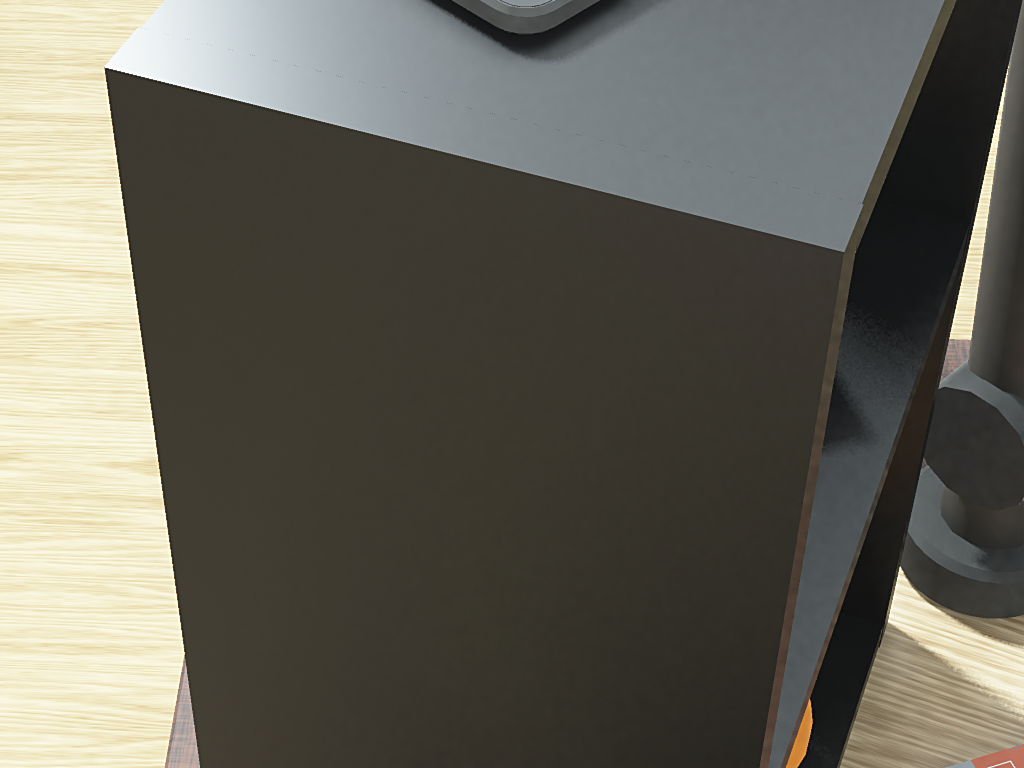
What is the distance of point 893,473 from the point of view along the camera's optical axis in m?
1.011

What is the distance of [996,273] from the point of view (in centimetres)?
99.0

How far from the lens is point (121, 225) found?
263.7cm

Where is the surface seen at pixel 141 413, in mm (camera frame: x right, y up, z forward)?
(-405, -32, 2414)

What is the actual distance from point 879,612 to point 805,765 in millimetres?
96

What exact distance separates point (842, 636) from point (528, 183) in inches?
24.01

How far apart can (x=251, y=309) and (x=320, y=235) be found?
0.038m

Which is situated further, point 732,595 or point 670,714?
point 670,714

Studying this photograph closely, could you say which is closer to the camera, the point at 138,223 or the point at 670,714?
the point at 138,223

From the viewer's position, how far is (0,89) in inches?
111.12

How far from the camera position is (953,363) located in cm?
124.3

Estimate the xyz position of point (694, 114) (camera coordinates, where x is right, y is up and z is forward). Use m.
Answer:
(0.044, 0.064, 0.527)

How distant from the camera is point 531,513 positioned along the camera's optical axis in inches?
23.22

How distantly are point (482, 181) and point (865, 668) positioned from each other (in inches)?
23.73

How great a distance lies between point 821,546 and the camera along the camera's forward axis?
0.774 metres

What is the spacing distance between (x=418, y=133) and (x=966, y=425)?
0.575 m

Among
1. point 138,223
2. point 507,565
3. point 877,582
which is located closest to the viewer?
point 138,223

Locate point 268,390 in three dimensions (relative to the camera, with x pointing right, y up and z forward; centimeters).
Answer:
(-6.6, -0.2, 59.5)

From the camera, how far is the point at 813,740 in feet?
3.383

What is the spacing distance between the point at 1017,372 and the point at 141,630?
1.351 m

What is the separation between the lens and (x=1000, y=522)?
1.081 m

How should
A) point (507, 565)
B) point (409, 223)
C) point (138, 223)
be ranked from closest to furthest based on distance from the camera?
point (409, 223), point (138, 223), point (507, 565)

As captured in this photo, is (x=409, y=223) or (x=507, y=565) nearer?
(x=409, y=223)
